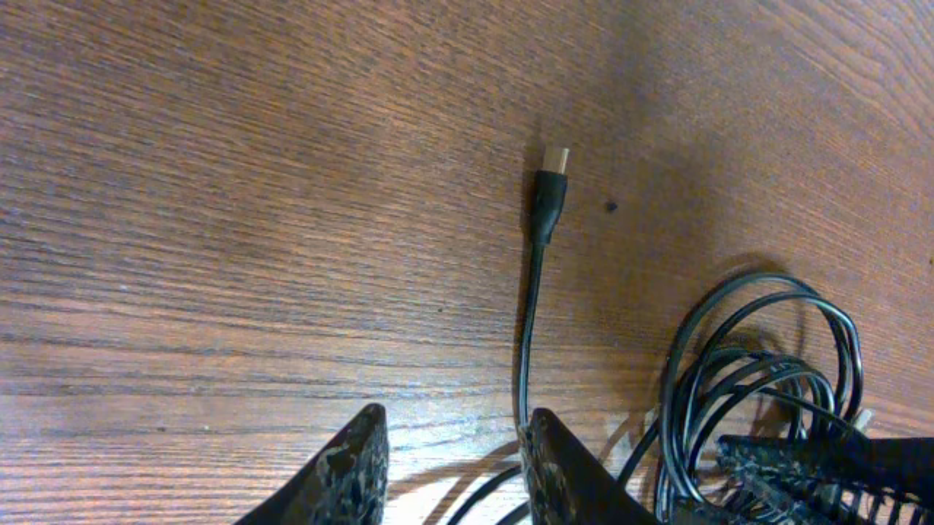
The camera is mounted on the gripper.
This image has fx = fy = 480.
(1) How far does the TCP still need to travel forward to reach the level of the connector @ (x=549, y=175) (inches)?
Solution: Roughly 2.8in.
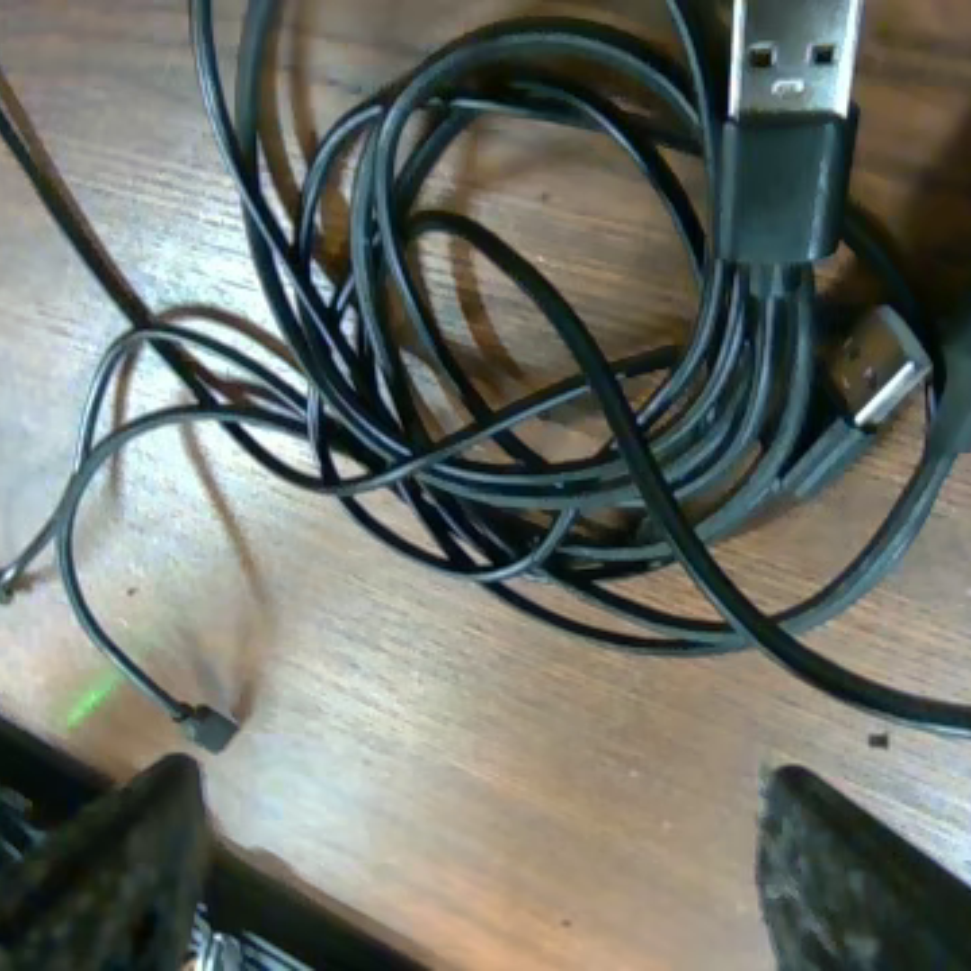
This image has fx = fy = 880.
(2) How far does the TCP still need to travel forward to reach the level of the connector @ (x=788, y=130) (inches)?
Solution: Roughly 1.3in.
